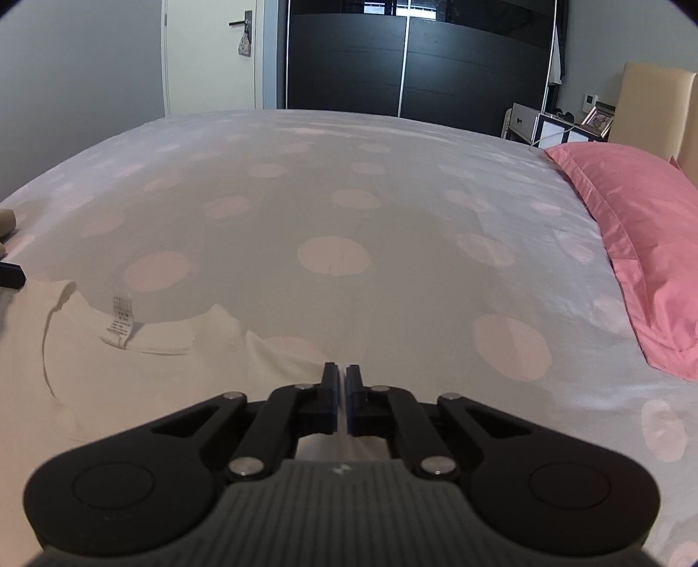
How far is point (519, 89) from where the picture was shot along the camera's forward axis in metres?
1.537

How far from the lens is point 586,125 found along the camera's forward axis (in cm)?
105.0

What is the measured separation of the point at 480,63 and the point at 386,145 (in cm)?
152.7

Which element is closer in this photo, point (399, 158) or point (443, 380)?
point (443, 380)

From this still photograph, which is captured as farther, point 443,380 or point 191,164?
point 191,164

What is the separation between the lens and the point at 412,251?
340 millimetres

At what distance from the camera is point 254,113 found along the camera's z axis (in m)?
1.003

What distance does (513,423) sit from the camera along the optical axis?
70 mm

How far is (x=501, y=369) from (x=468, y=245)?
0.593 ft

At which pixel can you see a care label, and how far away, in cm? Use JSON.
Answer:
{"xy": [121, 321], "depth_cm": 23.2}

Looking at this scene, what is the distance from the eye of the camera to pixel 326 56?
5.578ft

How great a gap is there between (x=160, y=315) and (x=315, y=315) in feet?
0.434

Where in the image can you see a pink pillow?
(633, 244)

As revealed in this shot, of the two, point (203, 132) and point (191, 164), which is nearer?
point (191, 164)

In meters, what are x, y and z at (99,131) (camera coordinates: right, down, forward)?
(-1.567, -1.036, 1.448)

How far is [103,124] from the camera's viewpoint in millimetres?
1456

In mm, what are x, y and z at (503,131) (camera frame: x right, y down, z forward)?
(944, -964, 1611)

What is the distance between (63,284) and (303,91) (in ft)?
6.914

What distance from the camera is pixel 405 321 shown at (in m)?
0.259
